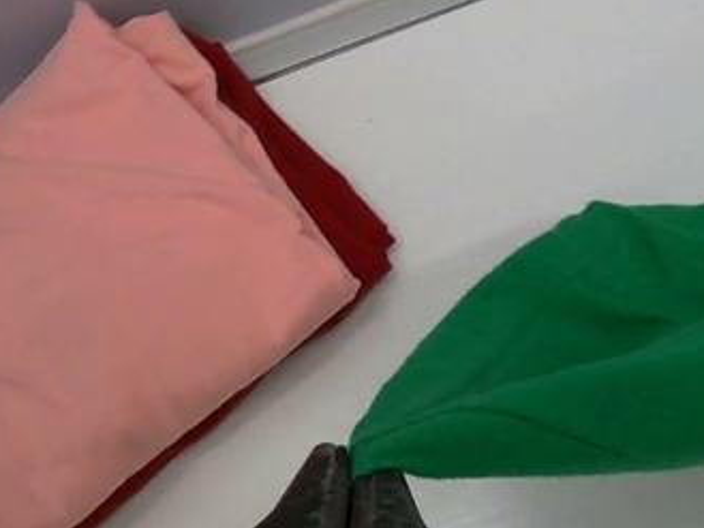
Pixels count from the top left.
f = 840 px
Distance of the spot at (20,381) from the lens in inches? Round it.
16 inches
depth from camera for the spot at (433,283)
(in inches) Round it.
17 inches
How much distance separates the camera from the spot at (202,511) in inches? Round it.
17 inches
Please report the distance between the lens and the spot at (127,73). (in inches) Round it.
18 inches
